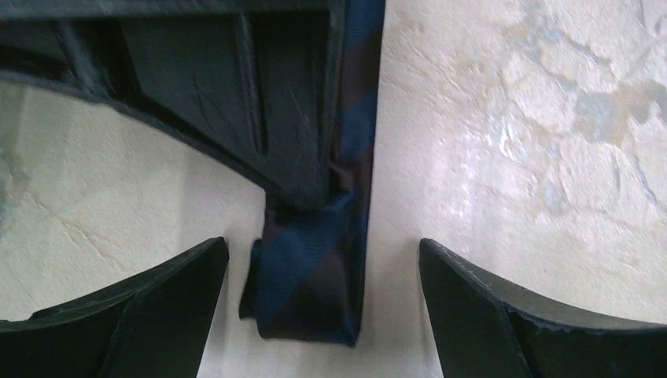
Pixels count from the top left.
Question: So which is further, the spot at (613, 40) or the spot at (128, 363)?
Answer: Looks like the spot at (613, 40).

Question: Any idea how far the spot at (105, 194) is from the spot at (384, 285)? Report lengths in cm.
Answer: It comes to 13.4 cm.

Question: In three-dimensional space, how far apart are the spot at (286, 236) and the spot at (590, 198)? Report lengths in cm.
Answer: They're about 14.1 cm apart.

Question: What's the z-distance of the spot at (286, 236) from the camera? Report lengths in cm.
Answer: Approximately 13.3 cm.

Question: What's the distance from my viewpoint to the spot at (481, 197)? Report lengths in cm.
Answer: 15.6 cm or so.

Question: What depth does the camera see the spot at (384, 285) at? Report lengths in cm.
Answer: The depth is 15.3 cm.

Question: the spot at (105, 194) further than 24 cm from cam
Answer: nope

